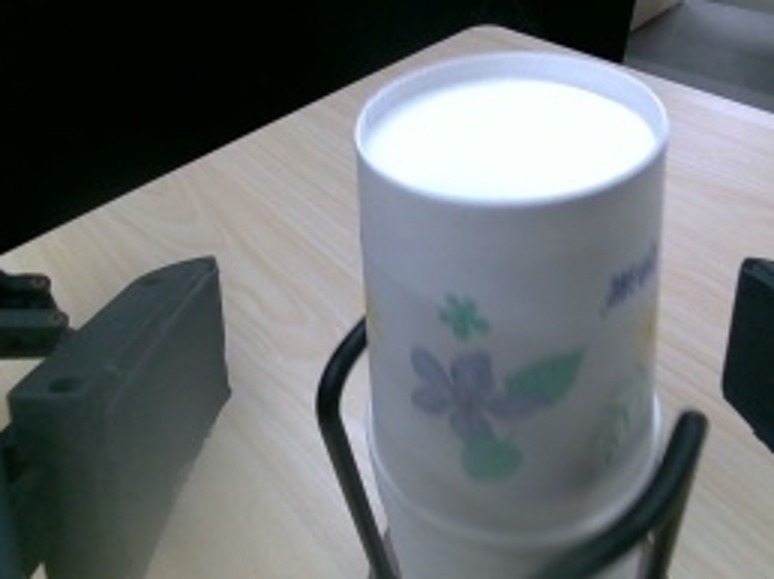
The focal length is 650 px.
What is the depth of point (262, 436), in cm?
30.4
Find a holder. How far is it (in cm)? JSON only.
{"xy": [649, 526], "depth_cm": 12.4}
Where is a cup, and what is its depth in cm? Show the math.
Location: (499, 439)
Opposite edges: (370, 331), (652, 331)
Apparent size = 652 - 370 = 282 px
Real size ≈ 5.5 cm
Distance = focal length · real size / apparent size = 650 · 5.5 / 282 = 12.7 cm
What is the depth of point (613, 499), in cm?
13.9
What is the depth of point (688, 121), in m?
0.461
